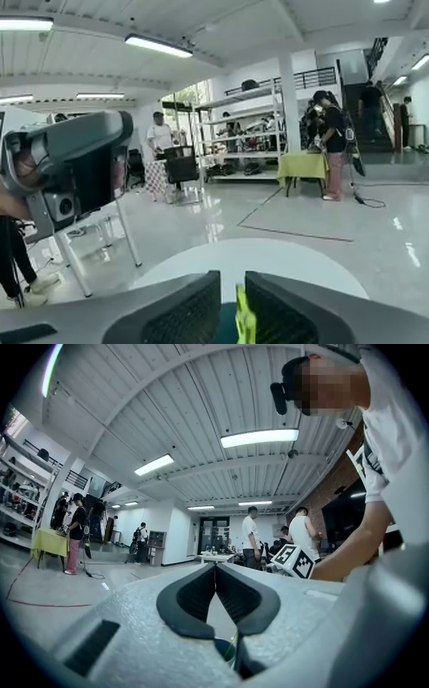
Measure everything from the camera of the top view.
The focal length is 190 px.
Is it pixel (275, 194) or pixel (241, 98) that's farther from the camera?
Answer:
Pixel (241, 98), it's more distant.
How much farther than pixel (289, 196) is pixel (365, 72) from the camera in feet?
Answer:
I'd say 11.7 ft.
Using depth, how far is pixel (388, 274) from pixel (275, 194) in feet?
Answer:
It comes to 7.6 ft.
